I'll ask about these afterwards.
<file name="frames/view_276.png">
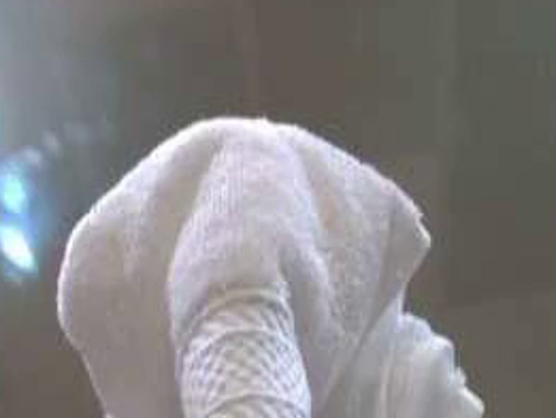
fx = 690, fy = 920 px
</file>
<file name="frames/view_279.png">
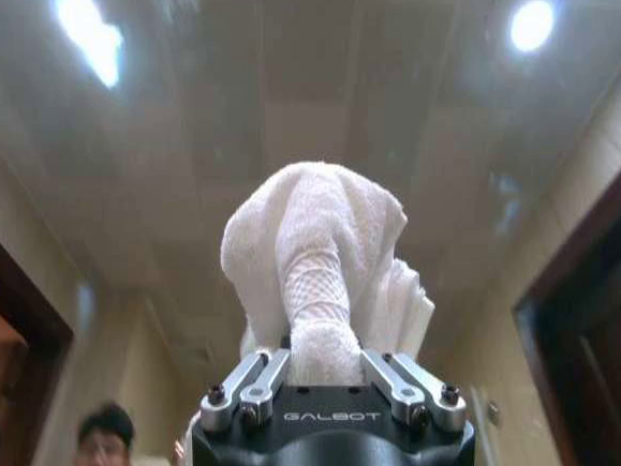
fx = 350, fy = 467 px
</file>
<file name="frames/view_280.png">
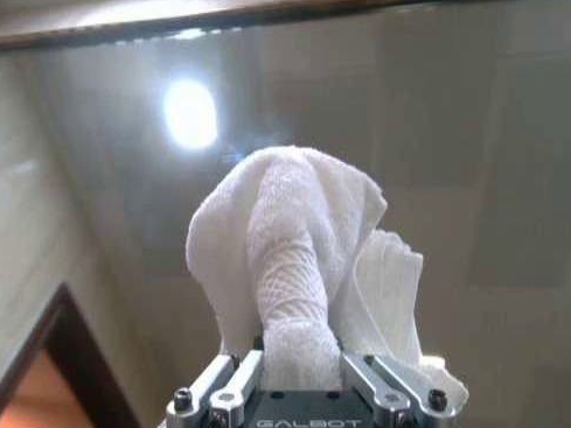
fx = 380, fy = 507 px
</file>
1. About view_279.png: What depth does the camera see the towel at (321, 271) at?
17.6 cm
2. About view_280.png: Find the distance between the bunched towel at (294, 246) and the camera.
18.5 cm
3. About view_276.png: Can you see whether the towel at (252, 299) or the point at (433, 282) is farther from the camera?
the point at (433, 282)
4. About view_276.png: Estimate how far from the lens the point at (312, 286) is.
19.3 cm
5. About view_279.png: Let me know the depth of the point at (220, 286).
181.4 cm
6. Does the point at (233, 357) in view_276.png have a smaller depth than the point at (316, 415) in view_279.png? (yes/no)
no
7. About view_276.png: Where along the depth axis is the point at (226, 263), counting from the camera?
18.3 cm
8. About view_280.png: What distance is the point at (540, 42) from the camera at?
89.8 cm
